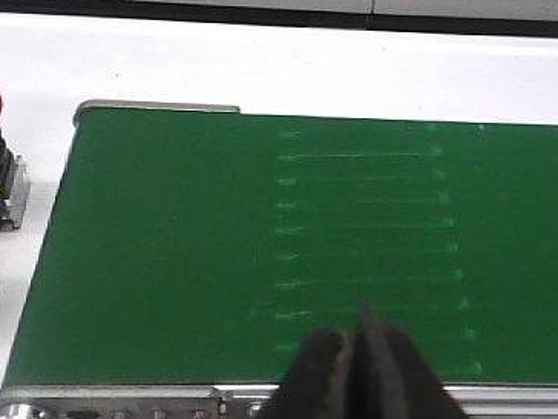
From the lens, the spot at 347,109 is about 48.6 centimetres away.
The distance from the camera to the spot at 380,71 is 51.2 centimetres.
Of the spot at 529,48 and the spot at 353,410, the one in front from the camera's view is the spot at 353,410.
In camera coordinates, the spot at 311,382 has a depth of 9.7 centimetres.
Along the camera's viewing axis, the spot at 497,393 is 28.3 centimetres out.
As far as I can tell, the spot at 452,301 is 30.6 centimetres from the camera.
